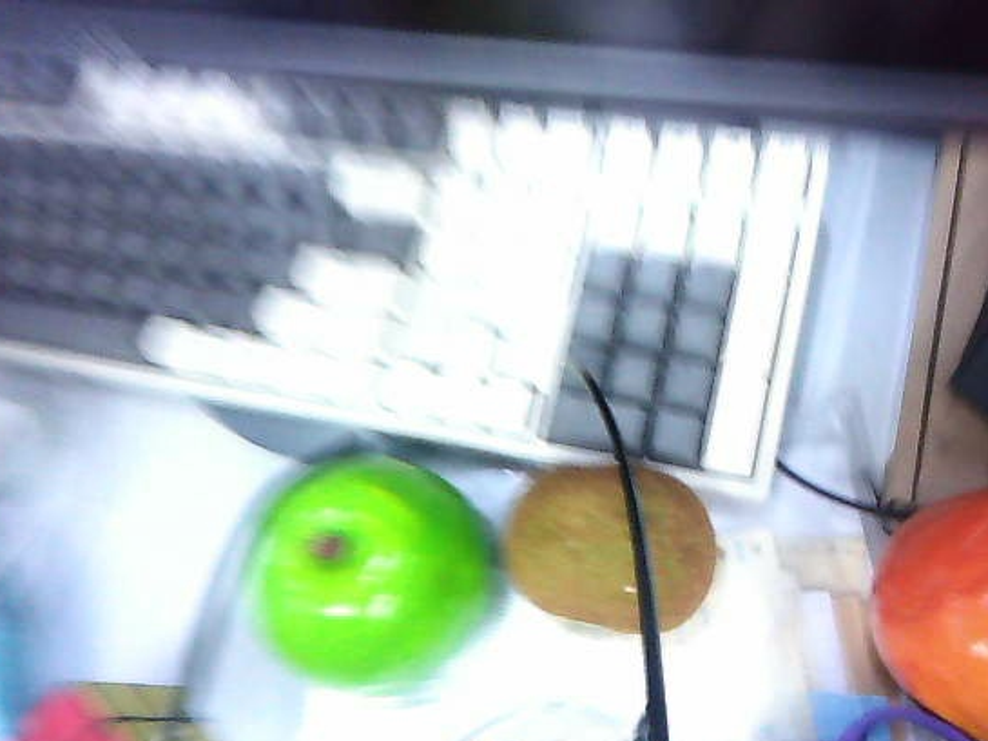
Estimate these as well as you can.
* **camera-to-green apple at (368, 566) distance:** 249 millimeters
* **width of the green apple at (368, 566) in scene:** 77 millimeters
